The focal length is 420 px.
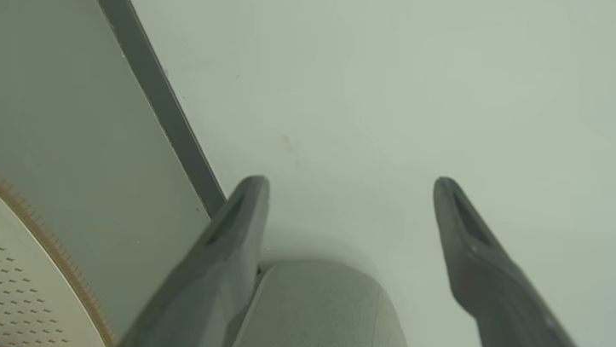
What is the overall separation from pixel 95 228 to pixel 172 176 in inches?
7.35

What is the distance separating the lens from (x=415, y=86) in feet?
1.97

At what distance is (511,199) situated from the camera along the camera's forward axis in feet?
2.17

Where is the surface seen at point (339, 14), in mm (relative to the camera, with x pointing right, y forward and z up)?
(45, 573, 221)

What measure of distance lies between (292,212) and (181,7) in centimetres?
39.1

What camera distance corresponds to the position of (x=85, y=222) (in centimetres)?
58.4

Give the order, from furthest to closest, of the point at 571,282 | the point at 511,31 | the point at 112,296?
the point at 571,282 > the point at 112,296 > the point at 511,31

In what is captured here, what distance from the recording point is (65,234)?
552 millimetres

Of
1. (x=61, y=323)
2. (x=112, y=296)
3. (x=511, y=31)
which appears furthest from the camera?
(x=112, y=296)

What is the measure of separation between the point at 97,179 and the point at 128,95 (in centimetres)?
15.5

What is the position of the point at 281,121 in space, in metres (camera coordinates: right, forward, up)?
(-0.041, 0.686, 0.086)

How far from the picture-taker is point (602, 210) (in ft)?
2.07

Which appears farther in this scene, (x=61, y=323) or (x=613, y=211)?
(x=613, y=211)

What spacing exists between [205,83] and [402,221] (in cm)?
41.1

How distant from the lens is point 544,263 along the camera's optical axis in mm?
714

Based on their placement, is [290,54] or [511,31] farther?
[290,54]

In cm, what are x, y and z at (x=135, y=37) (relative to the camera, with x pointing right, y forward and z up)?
(-26.6, 66.4, 21.1)

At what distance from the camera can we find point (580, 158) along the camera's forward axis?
0.59 meters

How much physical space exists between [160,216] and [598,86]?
70.6cm

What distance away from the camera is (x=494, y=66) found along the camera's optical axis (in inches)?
21.94

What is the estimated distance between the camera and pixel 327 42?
0.60 m

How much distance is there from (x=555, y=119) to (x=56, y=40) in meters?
0.71
